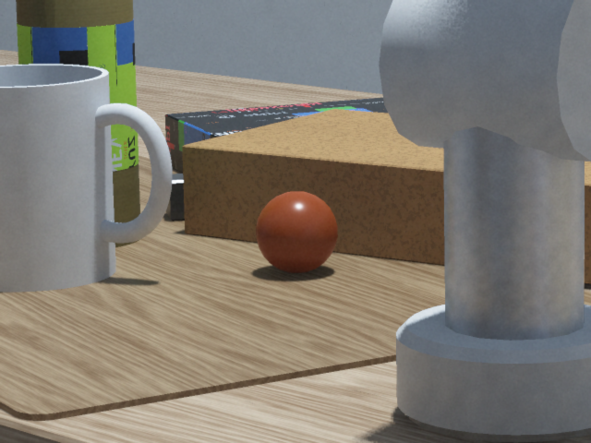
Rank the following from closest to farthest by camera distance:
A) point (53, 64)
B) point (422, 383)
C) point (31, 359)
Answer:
point (422, 383) → point (31, 359) → point (53, 64)

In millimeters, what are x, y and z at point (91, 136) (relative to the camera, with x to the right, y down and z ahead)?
(-97, -41, 1122)

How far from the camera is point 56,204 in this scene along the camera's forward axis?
1.114 meters

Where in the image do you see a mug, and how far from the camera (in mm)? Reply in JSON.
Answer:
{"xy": [66, 176], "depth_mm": 1114}

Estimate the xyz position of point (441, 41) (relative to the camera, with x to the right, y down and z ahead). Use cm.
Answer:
(5.4, -6.6, 86.0)

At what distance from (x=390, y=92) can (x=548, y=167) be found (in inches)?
2.57

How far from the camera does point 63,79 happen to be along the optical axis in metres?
1.175

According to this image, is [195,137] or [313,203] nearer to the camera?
[313,203]

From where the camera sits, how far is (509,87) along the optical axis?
845 mm

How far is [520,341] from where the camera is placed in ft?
2.864

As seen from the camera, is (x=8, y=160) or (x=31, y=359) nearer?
(x=31, y=359)

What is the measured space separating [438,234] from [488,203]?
0.284m

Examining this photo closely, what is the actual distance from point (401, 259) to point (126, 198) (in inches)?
5.95

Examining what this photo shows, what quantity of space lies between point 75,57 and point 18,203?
0.361 feet

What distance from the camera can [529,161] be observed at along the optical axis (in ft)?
2.831

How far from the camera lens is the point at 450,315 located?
0.894 metres

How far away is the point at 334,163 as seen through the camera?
3.871ft

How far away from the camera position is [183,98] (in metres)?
1.754
